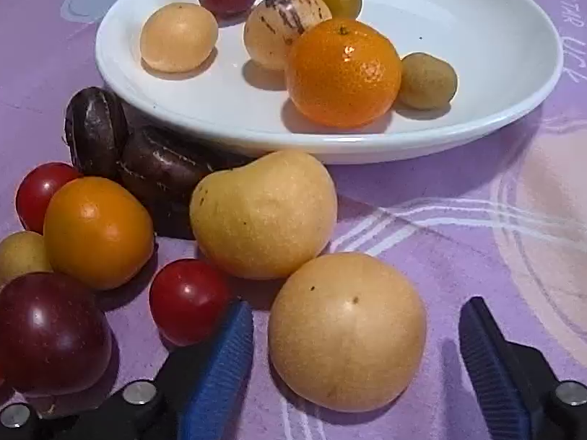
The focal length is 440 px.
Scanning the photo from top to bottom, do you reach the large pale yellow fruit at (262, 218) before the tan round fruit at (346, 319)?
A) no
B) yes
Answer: B)
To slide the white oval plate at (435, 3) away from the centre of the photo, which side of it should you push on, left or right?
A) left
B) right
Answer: A)
